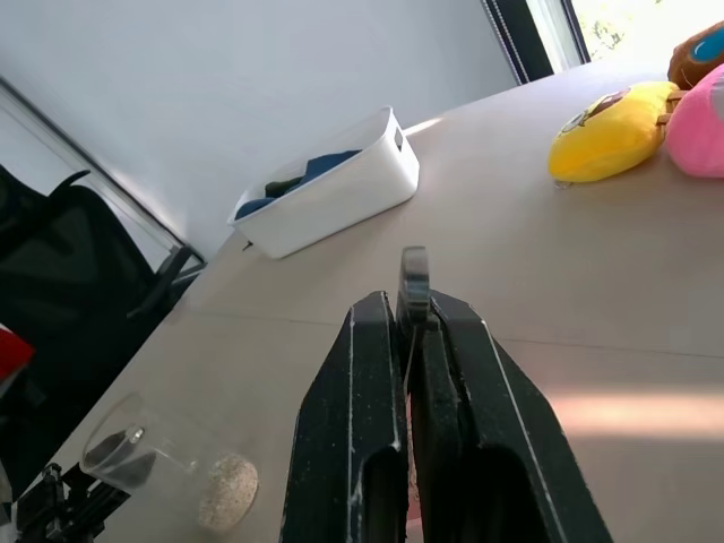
[request] How far into the scene is point (413, 286), counting from the camera? Round it. Say it as you would aloud.
[reply] Seven centimetres
[request] From where this photo was taken, how far away is point (51, 523)? Round it. Say it as you would aloud.
[reply] Thirty-two centimetres
[request] Does point (252, 520) fall at a range of less than 17 centimetres from the camera? Write 1 for yes and 0 for no.
[reply] 0
[request] Which sits further from the lens, point (358, 404) or point (395, 167)?
[reply] Point (395, 167)
